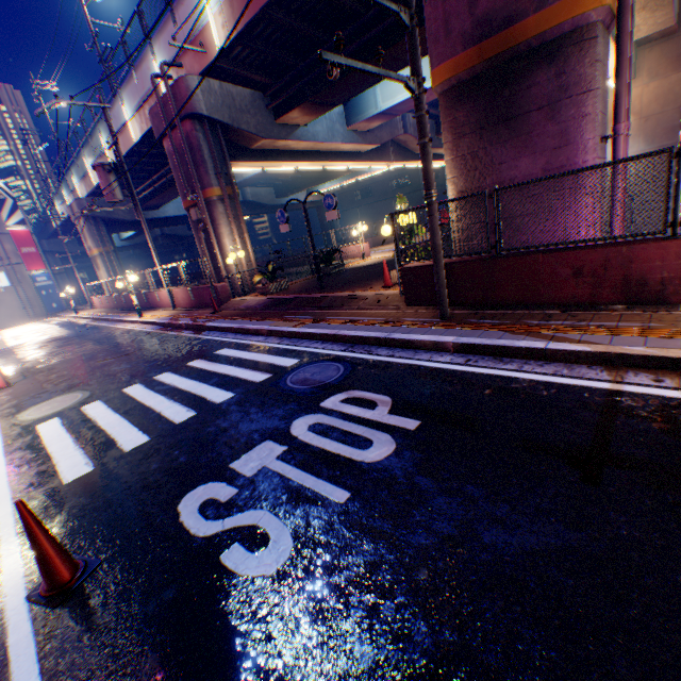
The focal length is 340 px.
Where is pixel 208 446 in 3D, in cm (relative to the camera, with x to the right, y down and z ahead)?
(-175, 140, 450)

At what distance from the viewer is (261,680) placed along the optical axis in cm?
193

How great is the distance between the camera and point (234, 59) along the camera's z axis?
14023 mm

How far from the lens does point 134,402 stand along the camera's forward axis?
6.62 m

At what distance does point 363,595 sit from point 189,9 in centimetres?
1895

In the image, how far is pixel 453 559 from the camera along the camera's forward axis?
7.79 feet

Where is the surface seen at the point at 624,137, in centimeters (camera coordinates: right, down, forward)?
(535, -383, 643)

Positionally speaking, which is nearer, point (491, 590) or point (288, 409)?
point (491, 590)

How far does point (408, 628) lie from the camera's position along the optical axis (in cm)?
203

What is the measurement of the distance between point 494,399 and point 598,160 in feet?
19.1

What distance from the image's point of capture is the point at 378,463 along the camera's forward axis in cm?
349

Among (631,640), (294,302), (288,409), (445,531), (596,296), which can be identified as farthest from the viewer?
(294,302)

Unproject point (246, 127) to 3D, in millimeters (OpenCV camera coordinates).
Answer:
(-4332, -9815, 15664)

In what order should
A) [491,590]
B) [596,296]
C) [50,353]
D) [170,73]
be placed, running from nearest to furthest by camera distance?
[491,590] < [596,296] < [50,353] < [170,73]

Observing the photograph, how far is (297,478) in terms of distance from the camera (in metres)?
3.53

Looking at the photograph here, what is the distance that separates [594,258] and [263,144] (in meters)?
16.3

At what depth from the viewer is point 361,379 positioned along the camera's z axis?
18.1 feet

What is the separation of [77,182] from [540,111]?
3623 centimetres

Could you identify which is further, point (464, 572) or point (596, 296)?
point (596, 296)

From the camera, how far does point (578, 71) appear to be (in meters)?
6.18

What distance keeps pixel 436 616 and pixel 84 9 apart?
3110 centimetres

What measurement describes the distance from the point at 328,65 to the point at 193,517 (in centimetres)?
545

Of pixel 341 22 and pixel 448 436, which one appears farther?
pixel 341 22
